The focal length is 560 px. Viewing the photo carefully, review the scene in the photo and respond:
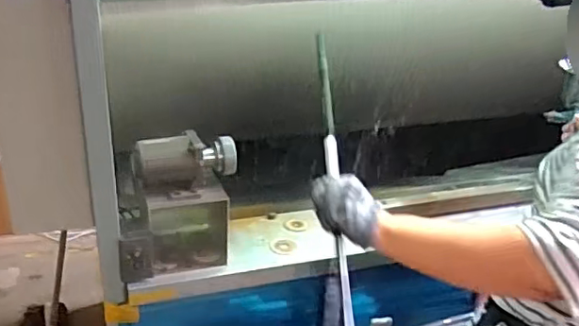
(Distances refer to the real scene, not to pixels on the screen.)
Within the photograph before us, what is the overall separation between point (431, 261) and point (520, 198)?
0.677 meters

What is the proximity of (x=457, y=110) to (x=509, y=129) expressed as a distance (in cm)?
26.5

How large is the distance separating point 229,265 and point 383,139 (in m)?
0.888

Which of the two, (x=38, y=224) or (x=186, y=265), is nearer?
(x=38, y=224)

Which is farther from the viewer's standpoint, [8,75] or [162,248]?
[162,248]

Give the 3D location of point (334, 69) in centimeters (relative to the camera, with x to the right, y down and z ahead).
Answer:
(12.2, -26.6, 165.5)

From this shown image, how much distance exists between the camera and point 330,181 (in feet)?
2.407

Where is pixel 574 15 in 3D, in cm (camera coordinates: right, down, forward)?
(40.8, -21.1, 88.4)

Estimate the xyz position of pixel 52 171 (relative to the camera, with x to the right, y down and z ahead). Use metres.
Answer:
(-0.396, 0.013, 0.896)

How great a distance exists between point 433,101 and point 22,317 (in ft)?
5.268

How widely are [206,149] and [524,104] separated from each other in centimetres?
95.5

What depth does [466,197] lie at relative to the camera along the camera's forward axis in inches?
51.25

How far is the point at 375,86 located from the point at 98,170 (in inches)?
39.13

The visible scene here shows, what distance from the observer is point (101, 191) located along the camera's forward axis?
0.925 metres

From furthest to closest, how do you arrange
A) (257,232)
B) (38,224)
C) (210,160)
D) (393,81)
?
1. (393,81)
2. (257,232)
3. (210,160)
4. (38,224)

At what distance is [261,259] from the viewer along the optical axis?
1.089m

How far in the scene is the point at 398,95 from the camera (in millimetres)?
1701

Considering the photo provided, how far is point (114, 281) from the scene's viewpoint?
0.977 metres

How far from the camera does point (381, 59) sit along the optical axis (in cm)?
163.5

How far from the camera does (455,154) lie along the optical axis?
1926 mm

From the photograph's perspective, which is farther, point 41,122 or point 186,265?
point 186,265

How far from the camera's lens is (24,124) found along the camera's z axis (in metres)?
0.856

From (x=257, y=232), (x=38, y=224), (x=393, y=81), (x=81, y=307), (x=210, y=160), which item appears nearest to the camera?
(x=38, y=224)
